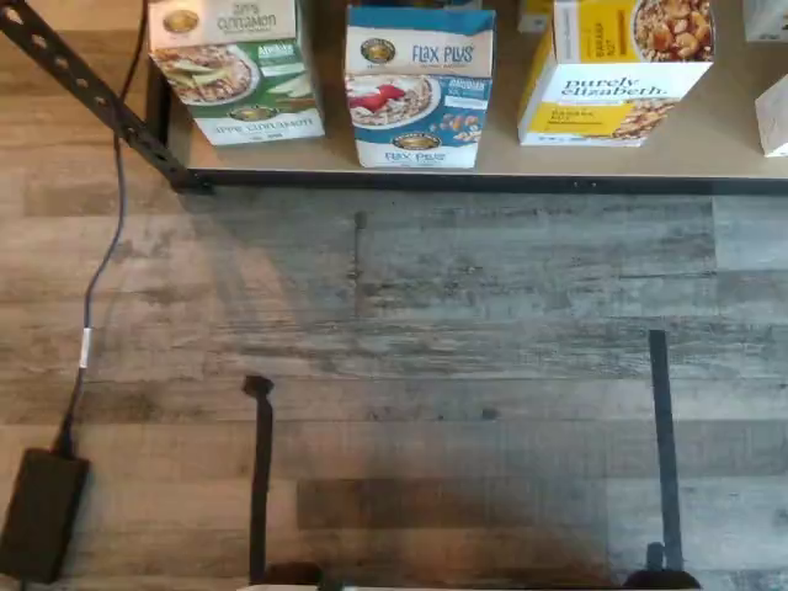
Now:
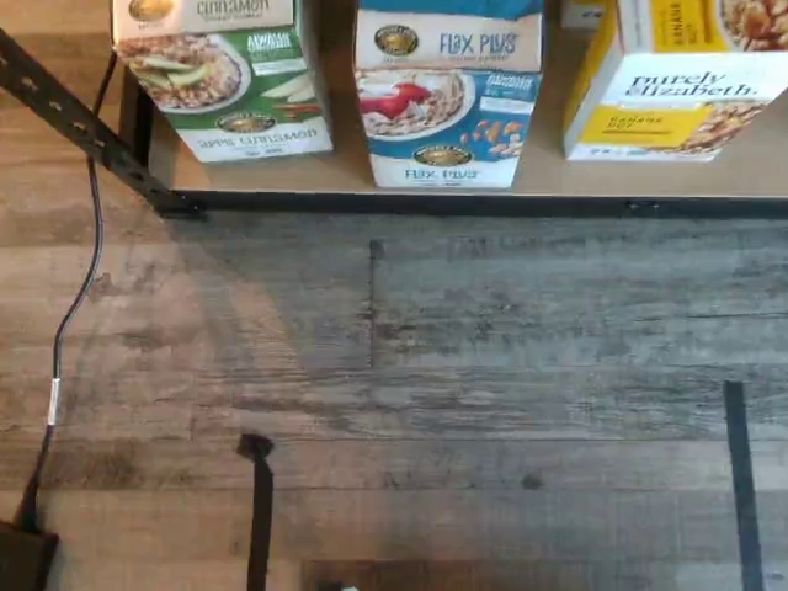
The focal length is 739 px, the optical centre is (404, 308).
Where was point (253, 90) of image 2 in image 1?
[260, 88]
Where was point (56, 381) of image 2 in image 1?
[86, 331]
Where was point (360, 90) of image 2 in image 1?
[348, 90]
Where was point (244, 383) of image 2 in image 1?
[247, 333]
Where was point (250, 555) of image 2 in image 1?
[254, 477]
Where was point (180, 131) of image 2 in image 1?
[197, 119]
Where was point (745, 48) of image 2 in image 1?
[652, 59]
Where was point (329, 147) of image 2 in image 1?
[321, 133]
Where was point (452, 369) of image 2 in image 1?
[424, 321]
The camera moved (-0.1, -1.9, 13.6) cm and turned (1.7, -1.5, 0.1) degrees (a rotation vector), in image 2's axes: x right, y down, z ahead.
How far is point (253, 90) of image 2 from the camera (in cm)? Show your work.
Match in image 1: (260, 88)
Lens distortion: small
With the camera's turn undone = (260, 88) rotated by (-1.7, 1.5, -0.1) degrees = (281, 113)
Parallax in x = 281 - 253 = 28 px
Pixels from centre = 281 - 404 = -123 px
Depth = (focal length * move right - pixels from centre * move ahead) / parallax = (739 * (-0.1) - (-123) * 13.6) / 28 = (-73.9 - (-1672.8)) / 28 = 1598.9 / 28 = 57.1 cm
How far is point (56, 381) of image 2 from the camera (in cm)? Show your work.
Match in image 1: (86, 331)
Lens distortion: small
With the camera's turn undone = (86, 331) rotated by (-1.7, 1.5, -0.1) degrees = (108, 353)
Parallax in x = 108 - 56 = 52 px
Pixels from centre = 108 - 404 = -296 px
Depth = (focal length * move right - pixels from centre * move ahead) / parallax = (739 * (-0.1) - (-296) * 13.6) / 52 = (-73.9 - (-4025.6)) / 52 = 3951.7 / 52 = 76.0 cm
